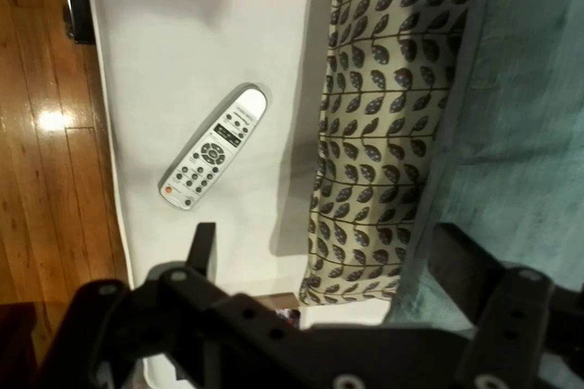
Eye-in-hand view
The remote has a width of 2 in.
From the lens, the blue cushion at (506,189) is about 11 in away.
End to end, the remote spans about 7 in.
